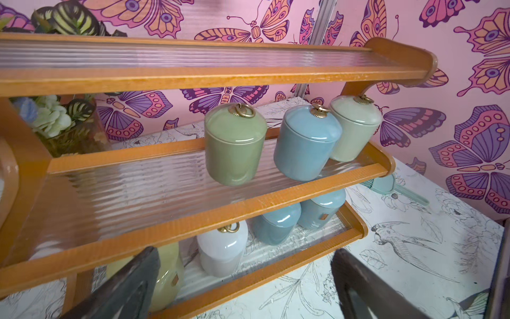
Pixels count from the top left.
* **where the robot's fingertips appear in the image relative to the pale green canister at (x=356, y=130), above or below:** below
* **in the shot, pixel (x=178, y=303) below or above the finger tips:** below
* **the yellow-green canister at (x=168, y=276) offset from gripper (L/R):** 0.093m to the left
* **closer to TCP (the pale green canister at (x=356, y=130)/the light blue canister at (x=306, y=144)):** the light blue canister
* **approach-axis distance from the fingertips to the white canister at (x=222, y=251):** 0.099m
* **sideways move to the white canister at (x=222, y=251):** 0.033m to the left
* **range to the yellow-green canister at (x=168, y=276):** 0.211m
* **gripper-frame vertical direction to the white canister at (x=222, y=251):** down
